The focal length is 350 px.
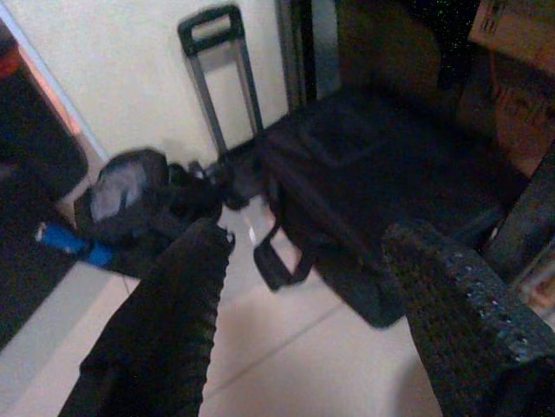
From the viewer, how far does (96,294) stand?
0.853 meters

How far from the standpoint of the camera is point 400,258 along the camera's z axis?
9.4 centimetres

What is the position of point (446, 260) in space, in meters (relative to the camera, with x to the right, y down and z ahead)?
(0.035, 0.011, 0.073)

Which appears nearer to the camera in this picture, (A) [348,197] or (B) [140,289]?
(B) [140,289]

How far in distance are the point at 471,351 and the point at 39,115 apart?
116.3cm

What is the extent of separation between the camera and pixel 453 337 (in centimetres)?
6.9

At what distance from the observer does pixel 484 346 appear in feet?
0.201

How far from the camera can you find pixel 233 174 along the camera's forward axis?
36.86 inches

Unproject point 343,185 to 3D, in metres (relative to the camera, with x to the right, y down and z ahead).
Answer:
(0.120, -0.040, 0.649)

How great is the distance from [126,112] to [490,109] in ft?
2.511

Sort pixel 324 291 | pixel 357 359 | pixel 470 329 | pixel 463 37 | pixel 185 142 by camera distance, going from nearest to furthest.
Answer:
pixel 470 329 < pixel 463 37 < pixel 357 359 < pixel 324 291 < pixel 185 142

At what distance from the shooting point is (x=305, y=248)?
2.516 ft

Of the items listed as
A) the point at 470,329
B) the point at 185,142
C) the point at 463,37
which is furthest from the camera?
the point at 185,142

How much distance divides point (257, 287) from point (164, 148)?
0.441m

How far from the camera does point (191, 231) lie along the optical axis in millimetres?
95

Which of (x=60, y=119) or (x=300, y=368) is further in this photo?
(x=60, y=119)

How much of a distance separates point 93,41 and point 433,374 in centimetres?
83.8

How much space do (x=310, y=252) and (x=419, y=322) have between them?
26.33 inches

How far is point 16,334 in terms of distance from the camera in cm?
82.3

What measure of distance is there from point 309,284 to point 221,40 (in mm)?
572

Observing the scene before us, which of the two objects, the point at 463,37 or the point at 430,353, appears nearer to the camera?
the point at 430,353

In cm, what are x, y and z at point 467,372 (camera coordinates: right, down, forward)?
(3.5, 3.1, 6.5)

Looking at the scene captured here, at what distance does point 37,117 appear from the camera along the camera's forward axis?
0.954 metres
